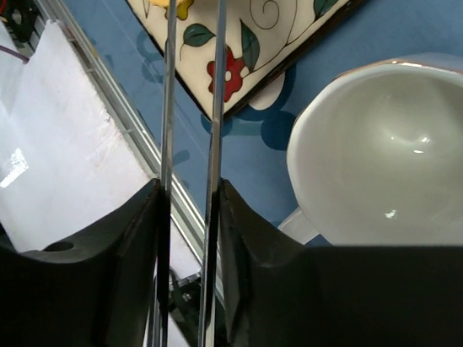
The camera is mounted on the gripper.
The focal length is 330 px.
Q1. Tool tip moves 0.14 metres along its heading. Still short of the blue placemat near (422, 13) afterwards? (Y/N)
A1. N

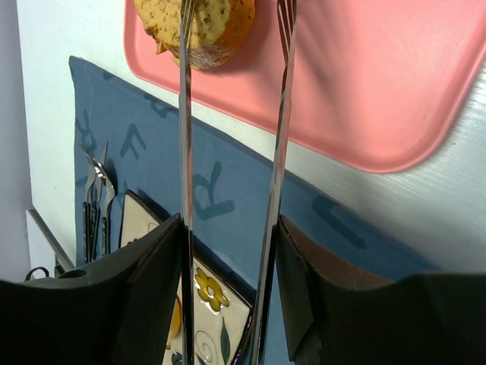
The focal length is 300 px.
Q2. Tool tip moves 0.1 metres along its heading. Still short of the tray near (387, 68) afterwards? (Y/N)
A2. N

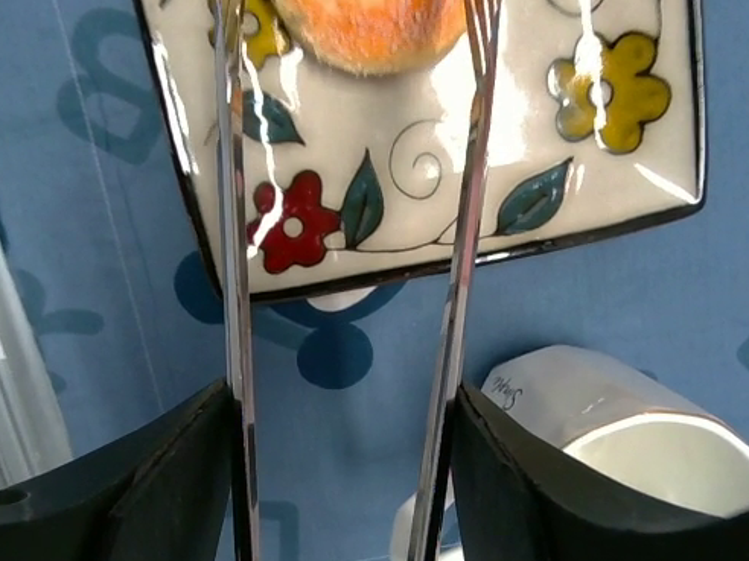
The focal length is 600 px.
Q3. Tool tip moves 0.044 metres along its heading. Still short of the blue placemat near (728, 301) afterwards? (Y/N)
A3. Y

